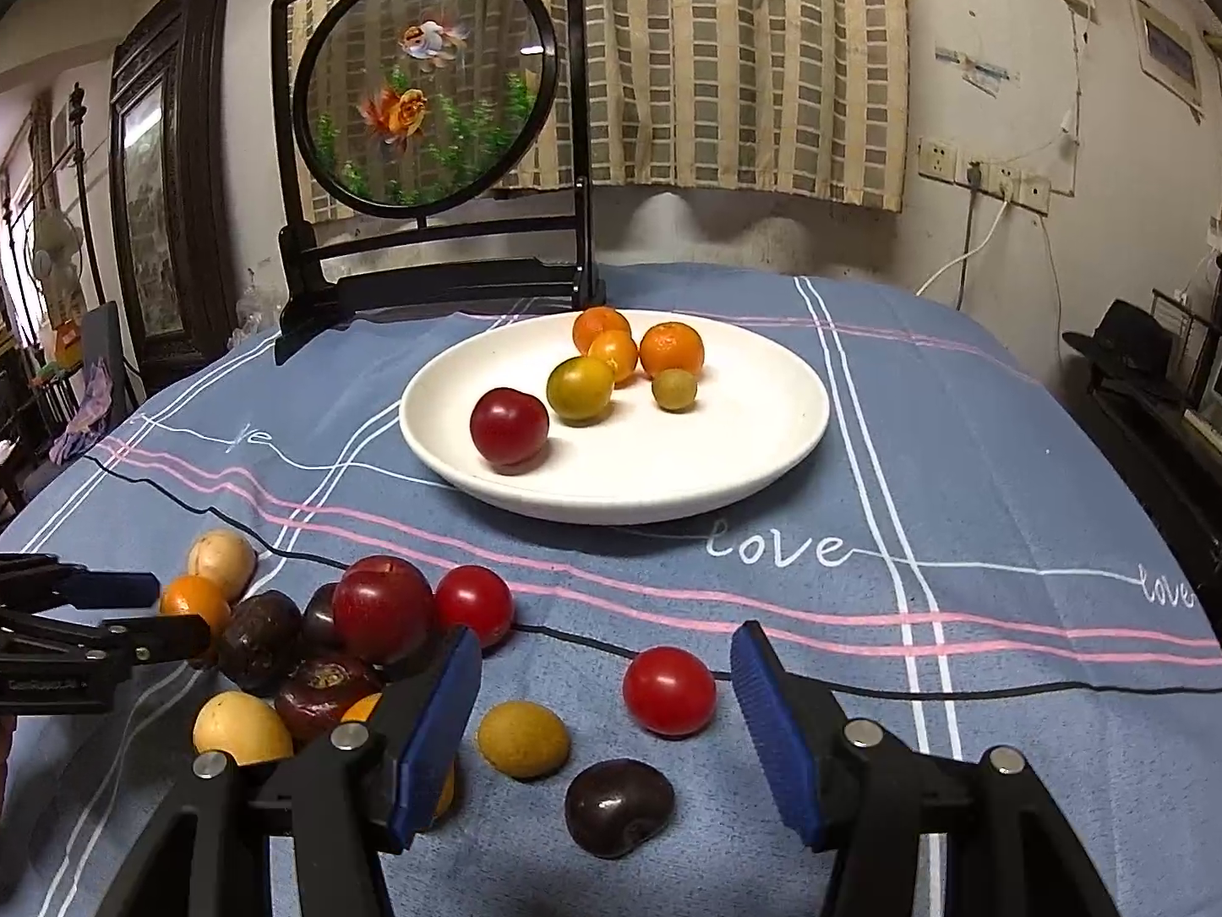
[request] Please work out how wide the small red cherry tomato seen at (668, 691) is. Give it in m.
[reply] Approximately 0.030 m
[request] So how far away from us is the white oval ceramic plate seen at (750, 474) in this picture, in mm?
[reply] Approximately 216 mm
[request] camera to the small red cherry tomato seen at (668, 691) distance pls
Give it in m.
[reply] Approximately 0.152 m
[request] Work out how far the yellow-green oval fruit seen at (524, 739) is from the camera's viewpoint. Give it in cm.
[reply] Approximately 14.2 cm
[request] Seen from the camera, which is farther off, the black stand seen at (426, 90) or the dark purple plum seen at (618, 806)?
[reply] The black stand
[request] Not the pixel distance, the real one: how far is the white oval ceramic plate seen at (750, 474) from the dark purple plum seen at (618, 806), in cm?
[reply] Approximately 14.4 cm
